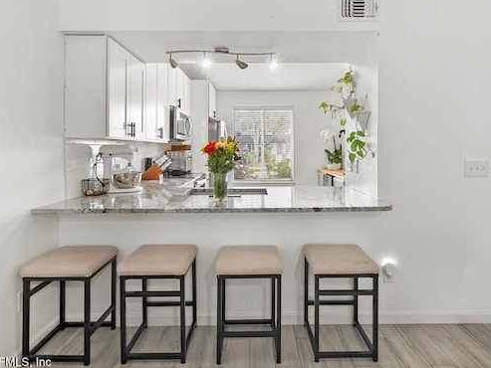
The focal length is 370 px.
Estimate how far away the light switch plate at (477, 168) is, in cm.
261.1
